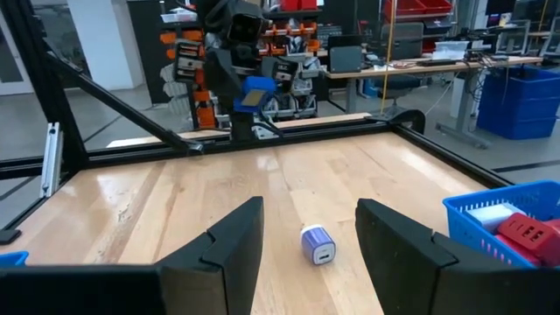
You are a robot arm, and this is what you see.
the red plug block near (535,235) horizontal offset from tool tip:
Right: 0.22 m
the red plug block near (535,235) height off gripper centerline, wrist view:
Down: 0.10 m
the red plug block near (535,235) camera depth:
0.26 m
